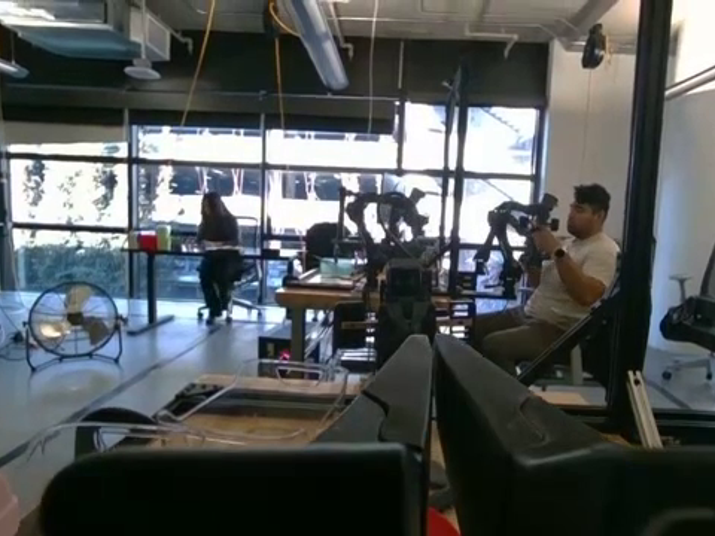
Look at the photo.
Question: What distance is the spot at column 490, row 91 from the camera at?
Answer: About 15.2 feet

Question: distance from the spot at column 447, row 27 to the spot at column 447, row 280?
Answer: About 10.2 feet

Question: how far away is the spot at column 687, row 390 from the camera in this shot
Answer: About 10.6 feet

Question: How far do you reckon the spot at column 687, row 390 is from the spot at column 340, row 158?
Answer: About 11.6 feet

